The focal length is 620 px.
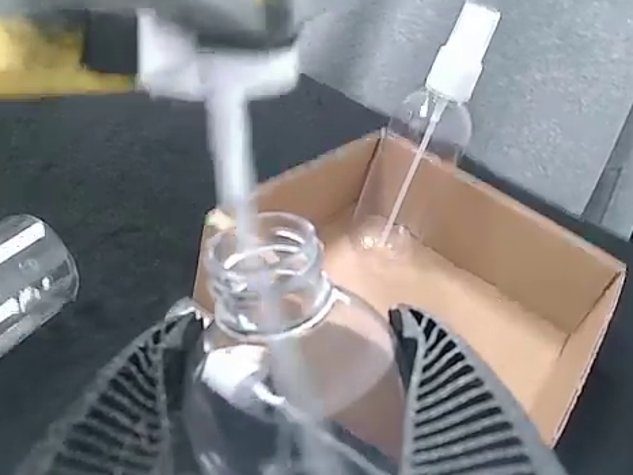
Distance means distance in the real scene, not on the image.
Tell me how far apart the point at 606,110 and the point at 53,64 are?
581 millimetres

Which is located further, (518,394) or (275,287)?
(518,394)

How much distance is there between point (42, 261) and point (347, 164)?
175mm

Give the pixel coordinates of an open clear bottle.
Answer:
(276, 307)

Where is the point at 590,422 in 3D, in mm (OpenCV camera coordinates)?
(128, 87, 293)

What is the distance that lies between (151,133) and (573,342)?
0.877ft

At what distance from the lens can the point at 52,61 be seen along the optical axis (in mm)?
87

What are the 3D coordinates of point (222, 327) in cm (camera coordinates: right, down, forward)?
(-1.8, 1.7, 11.9)

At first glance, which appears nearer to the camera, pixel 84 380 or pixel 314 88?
pixel 84 380

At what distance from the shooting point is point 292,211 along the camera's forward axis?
0.33 metres

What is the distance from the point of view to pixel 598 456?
0.28 metres

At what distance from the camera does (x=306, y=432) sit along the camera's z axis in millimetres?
113

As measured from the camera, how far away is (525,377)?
12.13 inches

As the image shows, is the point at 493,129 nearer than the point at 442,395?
No

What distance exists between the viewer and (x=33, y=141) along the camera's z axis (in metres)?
0.34

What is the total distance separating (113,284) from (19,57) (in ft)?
0.68

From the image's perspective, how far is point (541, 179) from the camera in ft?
2.00

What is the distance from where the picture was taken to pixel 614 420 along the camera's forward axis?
299 millimetres
